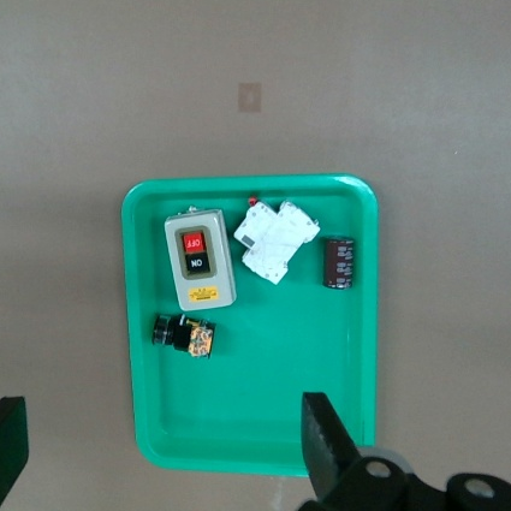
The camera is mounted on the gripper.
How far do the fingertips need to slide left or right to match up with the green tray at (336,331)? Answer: I'd say 161 mm to the right.
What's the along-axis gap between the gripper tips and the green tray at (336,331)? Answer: Roughly 334 mm.
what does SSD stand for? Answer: Solid-state drive
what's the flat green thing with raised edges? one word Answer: Tray
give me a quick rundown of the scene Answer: A green tray sits on a plain grey-brown surface, holding a handful of electrical parts: a grey switch box, a white modular device, a dark cylindrical part and a black part with an orange-patterned section. The parts are all in the upper and left areas of the tray, leaving the lower right mostly empty. Black gripper parts show at the bottom corners of the frame.
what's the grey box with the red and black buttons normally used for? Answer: It's a push-button switch box, normally used to turn electrical equipment on and off.
